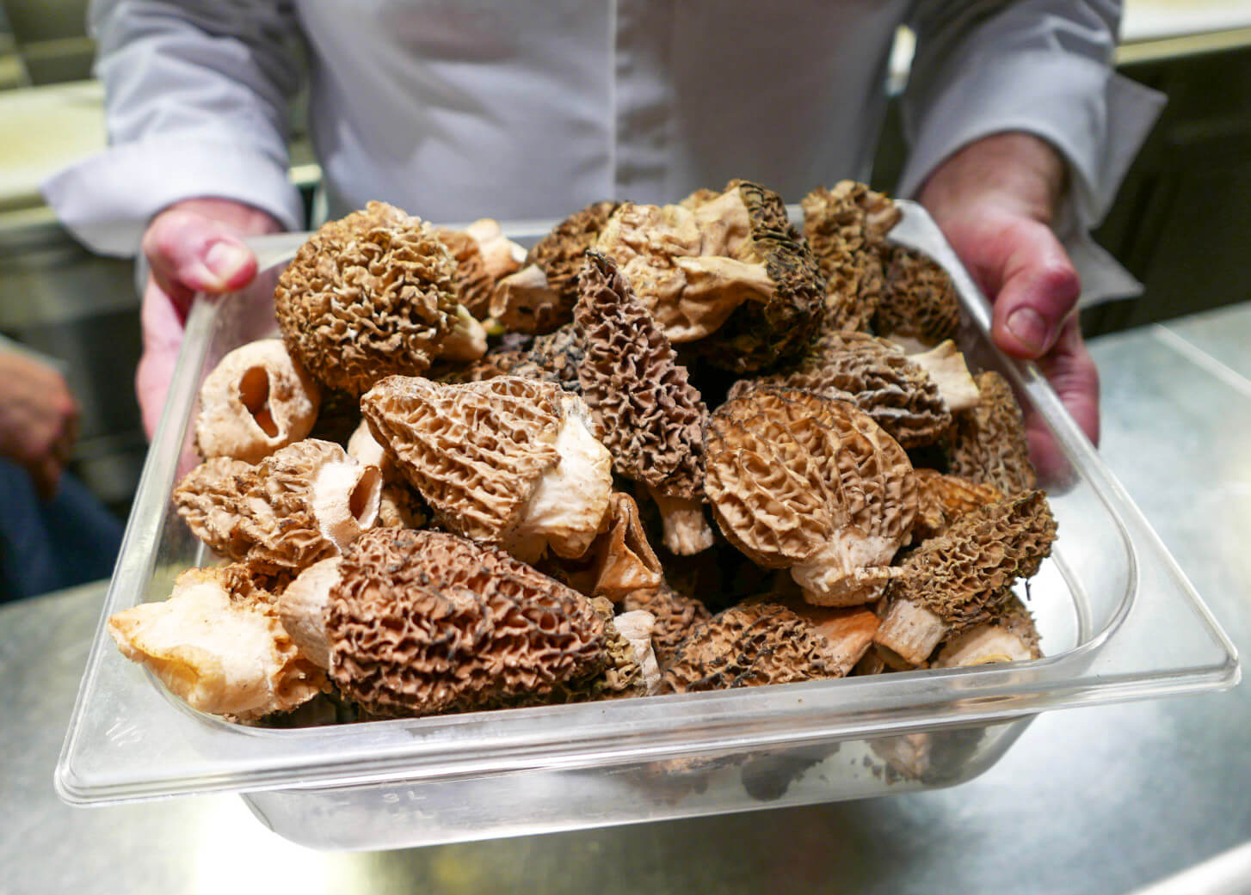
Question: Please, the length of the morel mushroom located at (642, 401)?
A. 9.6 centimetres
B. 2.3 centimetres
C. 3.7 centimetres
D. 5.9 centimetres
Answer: A

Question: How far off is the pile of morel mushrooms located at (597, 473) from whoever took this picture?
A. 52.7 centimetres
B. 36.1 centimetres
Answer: B

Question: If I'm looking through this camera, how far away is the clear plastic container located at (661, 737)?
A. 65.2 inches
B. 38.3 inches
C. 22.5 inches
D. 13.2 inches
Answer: D

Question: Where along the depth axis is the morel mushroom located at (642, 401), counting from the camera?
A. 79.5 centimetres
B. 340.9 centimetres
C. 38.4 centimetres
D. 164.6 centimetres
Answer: C

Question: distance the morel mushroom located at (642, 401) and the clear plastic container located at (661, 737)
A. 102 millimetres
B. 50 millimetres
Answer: A

